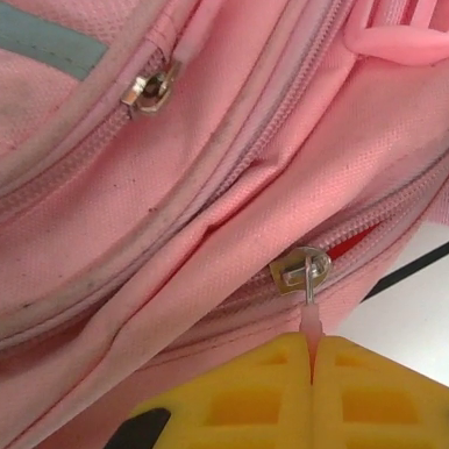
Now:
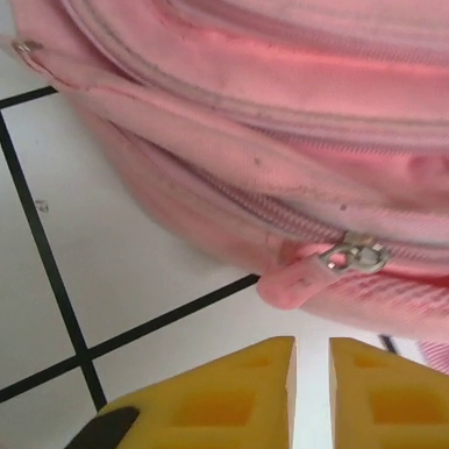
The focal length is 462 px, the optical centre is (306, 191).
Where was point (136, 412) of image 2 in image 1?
on the gripper
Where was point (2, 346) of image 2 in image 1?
out of view
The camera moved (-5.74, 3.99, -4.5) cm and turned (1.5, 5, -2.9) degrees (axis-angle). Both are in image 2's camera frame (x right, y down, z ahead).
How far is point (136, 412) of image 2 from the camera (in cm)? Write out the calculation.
In image 1: it moves with the camera, so can't triangulate
Depth ≈ 6.4 cm
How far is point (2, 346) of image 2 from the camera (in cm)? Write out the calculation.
In image 1: out of view, so can't triangulate
Depth ≈ 15.0 cm
